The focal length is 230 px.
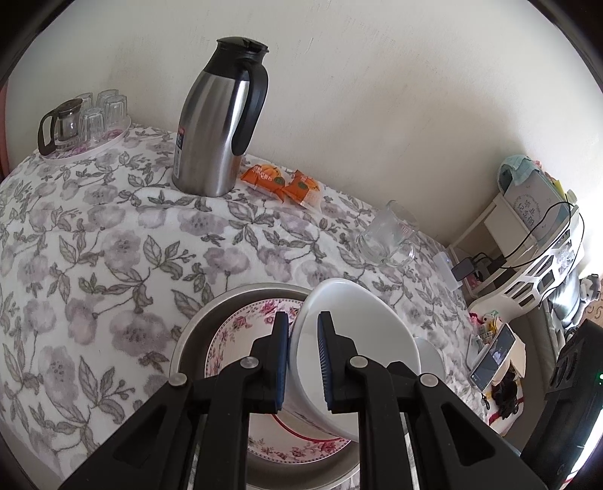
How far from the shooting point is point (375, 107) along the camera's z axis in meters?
0.44

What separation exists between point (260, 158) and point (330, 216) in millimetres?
245

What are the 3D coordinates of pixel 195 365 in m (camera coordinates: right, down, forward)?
(-0.094, 0.095, 0.176)

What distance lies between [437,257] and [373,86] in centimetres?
47.9

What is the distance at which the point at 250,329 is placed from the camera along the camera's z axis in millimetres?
240

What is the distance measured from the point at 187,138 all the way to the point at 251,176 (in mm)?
148

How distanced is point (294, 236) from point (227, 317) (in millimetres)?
217

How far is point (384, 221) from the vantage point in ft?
1.30

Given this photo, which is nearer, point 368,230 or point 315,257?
point 315,257

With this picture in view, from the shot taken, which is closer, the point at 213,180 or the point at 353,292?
the point at 353,292

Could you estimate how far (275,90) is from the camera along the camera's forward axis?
1.376ft

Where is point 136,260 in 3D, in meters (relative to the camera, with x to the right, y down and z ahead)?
(-0.222, 0.002, 0.256)

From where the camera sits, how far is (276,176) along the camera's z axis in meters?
0.43

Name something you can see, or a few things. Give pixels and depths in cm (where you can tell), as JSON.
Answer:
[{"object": "large white bowl", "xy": [361, 349]}, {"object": "metal pan", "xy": [196, 332], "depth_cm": 19.3}, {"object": "glass mug", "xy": [388, 234]}, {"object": "steel thermos jug", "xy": [215, 124], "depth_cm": 28.1}, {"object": "floral plate", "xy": [241, 332], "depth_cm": 23.2}, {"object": "small teapot", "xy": [75, 124]}]

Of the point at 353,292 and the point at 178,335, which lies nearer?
the point at 353,292

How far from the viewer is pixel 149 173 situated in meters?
0.35

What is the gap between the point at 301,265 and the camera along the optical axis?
372 millimetres

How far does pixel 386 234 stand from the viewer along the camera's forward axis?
402 mm
